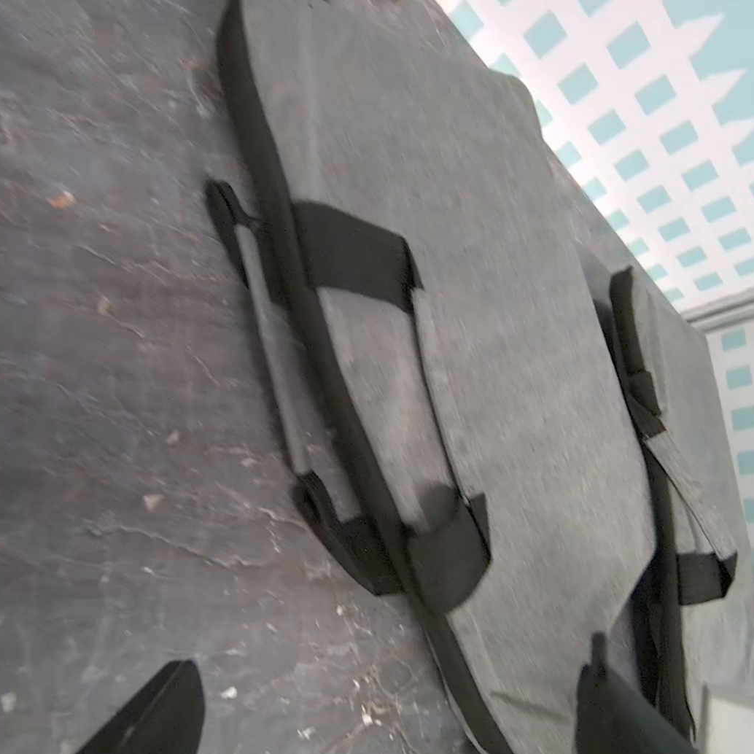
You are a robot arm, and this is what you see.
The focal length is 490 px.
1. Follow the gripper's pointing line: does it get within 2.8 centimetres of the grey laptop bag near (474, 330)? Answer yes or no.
no
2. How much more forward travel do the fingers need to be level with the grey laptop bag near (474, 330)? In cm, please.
21.4 centimetres
